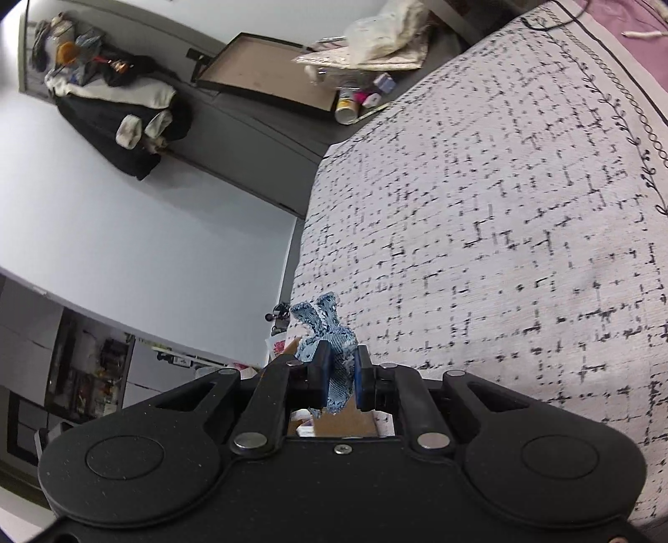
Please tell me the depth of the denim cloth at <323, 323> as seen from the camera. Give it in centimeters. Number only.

16.0

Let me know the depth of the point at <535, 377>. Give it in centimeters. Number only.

21.3

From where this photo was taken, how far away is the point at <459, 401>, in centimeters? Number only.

7.3

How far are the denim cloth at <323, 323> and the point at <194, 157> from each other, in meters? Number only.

1.653

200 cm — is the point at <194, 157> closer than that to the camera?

yep

